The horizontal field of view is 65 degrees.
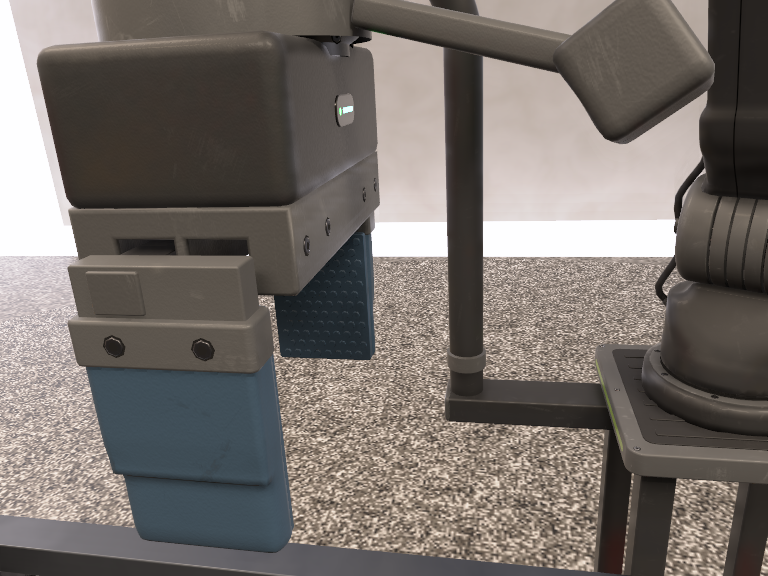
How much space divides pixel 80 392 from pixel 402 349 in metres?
1.357

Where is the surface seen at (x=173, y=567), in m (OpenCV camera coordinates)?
(-0.165, 0.220, 0.476)

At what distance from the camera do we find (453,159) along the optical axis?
506 millimetres

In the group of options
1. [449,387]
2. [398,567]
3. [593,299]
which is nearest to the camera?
[398,567]

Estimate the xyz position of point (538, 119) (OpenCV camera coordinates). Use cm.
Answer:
(113.1, -123.4, 443.7)

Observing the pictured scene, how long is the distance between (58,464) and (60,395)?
20.92 inches

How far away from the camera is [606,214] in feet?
15.033

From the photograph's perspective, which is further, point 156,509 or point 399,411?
point 399,411

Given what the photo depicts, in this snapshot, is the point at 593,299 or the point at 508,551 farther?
the point at 593,299

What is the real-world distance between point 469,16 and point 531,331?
276.4 centimetres

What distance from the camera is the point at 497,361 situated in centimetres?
254.4

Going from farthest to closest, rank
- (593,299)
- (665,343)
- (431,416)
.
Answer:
(593,299) → (431,416) → (665,343)

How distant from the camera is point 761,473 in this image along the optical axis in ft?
1.419

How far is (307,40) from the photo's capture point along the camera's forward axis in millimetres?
136

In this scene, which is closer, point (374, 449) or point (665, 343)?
point (665, 343)

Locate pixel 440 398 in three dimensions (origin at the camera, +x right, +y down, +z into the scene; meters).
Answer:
(0.213, 0.417, 2.289)

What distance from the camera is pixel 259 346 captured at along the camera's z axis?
4.86 inches

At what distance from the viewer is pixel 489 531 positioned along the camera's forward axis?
5.342 feet

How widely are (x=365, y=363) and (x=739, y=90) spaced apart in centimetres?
227.7

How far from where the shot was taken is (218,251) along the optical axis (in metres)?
0.147

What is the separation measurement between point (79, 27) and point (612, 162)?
4.280m

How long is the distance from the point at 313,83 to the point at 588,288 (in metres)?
3.338

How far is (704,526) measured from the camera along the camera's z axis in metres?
1.601
